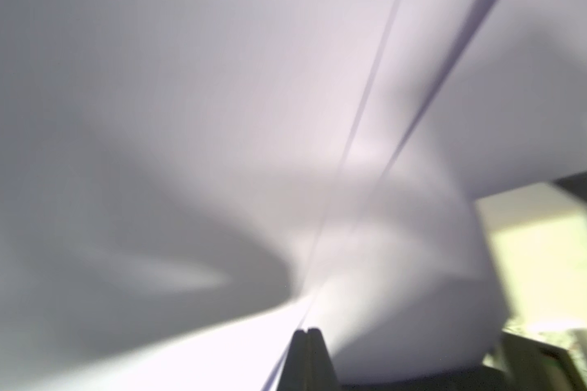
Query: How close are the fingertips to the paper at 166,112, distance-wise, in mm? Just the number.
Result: 80
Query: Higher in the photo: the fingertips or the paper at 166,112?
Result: the paper at 166,112
